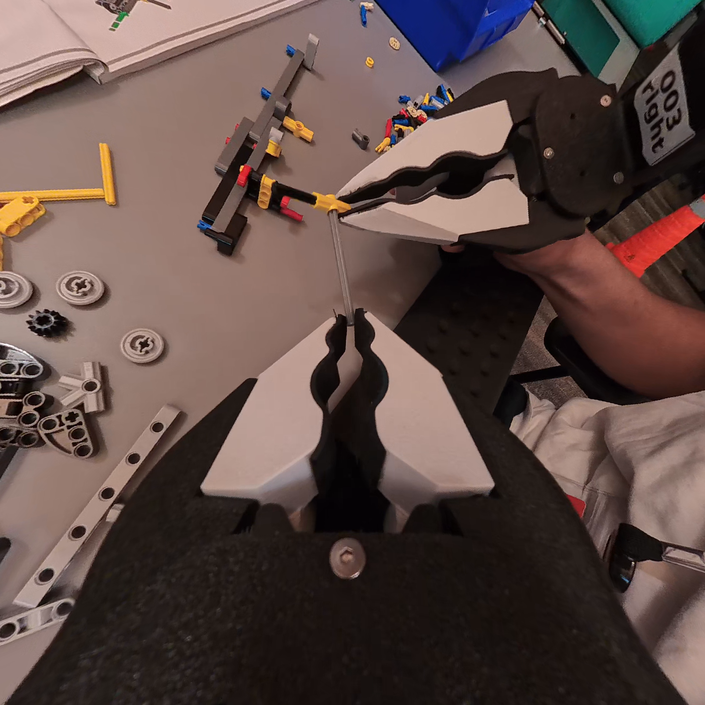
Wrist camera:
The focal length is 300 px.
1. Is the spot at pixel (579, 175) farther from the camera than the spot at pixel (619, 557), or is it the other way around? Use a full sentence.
Checking the spot at pixel (579, 175) against the spot at pixel (619, 557), the farther from the camera turns out to be the spot at pixel (619, 557).
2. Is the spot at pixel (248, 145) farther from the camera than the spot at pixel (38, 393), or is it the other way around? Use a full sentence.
Checking the spot at pixel (248, 145) against the spot at pixel (38, 393), the farther from the camera turns out to be the spot at pixel (248, 145).
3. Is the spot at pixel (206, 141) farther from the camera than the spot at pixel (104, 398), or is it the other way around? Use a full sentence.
Checking the spot at pixel (206, 141) against the spot at pixel (104, 398), the farther from the camera turns out to be the spot at pixel (206, 141).
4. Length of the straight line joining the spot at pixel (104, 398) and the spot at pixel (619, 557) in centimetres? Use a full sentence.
Measured point to point, the spot at pixel (104, 398) and the spot at pixel (619, 557) are 30.9 centimetres apart.
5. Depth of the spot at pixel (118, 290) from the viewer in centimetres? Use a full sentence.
The depth of the spot at pixel (118, 290) is 16.1 centimetres.
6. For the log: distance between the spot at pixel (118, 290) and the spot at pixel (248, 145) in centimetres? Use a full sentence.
Going straight from the spot at pixel (118, 290) to the spot at pixel (248, 145) covers 13.9 centimetres.
